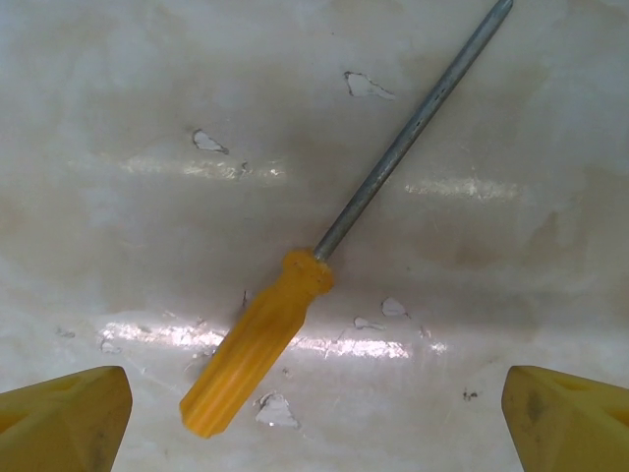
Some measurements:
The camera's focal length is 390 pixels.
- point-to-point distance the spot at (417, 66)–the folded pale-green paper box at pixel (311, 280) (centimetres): no folded pale-green paper box in view
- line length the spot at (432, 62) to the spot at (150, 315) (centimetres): 12.5
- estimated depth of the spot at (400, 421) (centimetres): 14.0
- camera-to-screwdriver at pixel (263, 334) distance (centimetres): 12.3
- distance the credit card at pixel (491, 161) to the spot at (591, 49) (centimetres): no credit card in view
